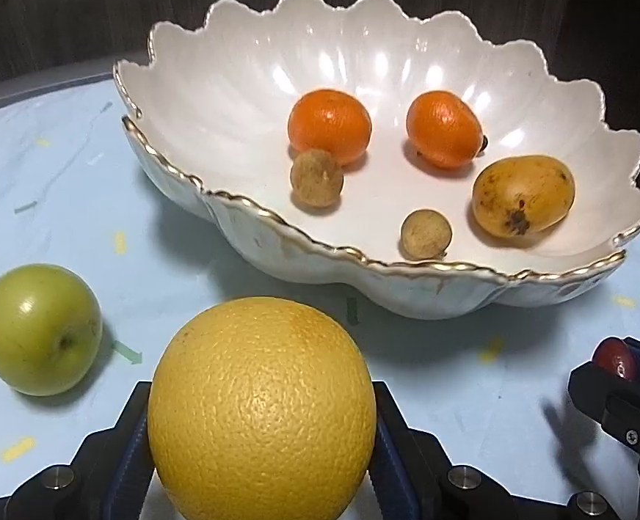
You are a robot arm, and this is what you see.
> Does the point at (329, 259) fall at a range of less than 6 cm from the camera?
No
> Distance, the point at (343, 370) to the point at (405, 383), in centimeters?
8.4 cm
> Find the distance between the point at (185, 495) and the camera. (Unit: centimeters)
8.1 cm
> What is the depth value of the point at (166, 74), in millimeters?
227 mm
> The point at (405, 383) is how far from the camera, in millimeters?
170 mm
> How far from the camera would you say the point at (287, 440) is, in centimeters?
8.1 cm
